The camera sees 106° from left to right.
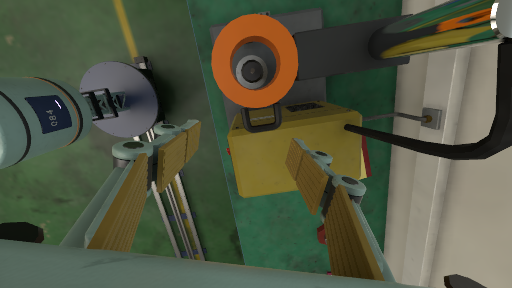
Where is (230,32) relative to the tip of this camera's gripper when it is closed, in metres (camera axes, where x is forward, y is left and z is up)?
(0.048, 0.021, 0.147)

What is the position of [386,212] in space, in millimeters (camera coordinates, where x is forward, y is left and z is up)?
(906, -605, -317)

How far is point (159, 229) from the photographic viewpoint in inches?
75.37

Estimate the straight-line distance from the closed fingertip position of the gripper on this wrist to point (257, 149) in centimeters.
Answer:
24.7

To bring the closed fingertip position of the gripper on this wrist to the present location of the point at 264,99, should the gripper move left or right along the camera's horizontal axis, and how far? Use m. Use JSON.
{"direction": "right", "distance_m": 0.023}

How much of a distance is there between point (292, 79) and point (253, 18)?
3.53 inches

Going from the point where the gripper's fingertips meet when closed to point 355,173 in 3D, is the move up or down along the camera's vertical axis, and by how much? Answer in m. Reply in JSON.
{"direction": "down", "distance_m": 0.066}

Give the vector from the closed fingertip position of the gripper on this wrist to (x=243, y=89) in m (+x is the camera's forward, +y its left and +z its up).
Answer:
(0.070, 0.006, 0.081)

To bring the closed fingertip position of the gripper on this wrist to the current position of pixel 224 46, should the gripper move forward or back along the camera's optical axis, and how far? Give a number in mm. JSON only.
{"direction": "forward", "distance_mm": 52}

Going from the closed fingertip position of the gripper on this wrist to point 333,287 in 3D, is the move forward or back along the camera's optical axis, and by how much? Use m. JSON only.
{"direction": "back", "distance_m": 0.170}

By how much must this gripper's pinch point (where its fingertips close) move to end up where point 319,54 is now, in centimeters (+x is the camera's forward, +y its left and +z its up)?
(5.9, -9.6, 12.4)

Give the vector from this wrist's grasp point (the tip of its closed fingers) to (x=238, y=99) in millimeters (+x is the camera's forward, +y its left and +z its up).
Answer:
(74, 13, 68)

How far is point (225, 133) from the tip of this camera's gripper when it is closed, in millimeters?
574

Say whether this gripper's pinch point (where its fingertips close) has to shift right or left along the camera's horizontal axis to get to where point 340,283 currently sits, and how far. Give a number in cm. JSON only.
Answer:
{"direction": "right", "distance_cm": 2.5}

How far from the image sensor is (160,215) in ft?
6.118

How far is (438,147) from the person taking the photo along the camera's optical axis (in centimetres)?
21.5

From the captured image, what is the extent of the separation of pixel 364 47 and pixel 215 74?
201mm

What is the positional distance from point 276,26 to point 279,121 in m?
0.126

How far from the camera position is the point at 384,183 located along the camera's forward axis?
2.812ft

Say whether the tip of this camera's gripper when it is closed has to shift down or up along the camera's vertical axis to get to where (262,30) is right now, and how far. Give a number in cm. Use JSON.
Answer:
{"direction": "up", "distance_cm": 15.0}
